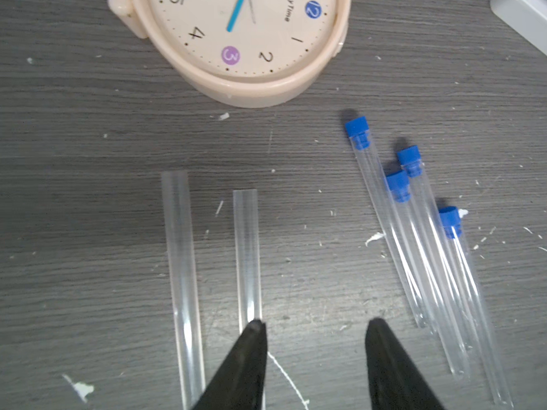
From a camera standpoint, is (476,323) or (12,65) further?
(476,323)

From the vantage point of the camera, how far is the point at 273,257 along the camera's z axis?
0.197 metres

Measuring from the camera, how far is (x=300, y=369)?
0.202m

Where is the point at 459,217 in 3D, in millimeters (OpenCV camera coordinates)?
(139, 9, 193)

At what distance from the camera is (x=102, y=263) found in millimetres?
190

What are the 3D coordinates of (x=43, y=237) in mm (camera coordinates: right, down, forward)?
(-135, 17, 186)

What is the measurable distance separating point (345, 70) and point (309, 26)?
0.052 m

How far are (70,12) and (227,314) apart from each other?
20.4cm

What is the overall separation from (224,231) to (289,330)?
78mm

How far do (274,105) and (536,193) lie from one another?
229 mm

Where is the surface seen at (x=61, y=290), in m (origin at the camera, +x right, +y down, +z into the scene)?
(-0.125, 0.047, 0.189)

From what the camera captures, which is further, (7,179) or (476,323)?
(476,323)

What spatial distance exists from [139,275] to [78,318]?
4.0 centimetres

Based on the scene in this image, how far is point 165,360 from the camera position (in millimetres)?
196

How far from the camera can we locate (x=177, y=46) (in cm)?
14.4

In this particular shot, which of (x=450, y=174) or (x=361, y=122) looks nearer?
(x=361, y=122)

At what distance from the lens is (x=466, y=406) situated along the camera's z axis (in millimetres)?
214

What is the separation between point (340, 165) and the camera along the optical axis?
0.645ft

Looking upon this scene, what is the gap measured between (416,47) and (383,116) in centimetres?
5.9

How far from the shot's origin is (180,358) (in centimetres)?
19.6

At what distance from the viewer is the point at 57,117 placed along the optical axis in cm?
18.3
